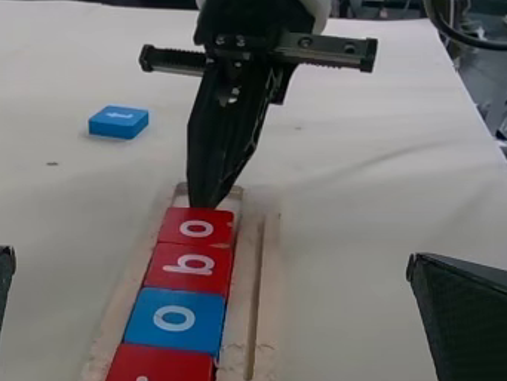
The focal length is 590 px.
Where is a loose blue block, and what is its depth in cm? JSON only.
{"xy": [119, 123], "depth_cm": 40.4}
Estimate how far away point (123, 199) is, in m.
0.33
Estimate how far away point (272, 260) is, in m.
0.27
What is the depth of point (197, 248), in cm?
26.2
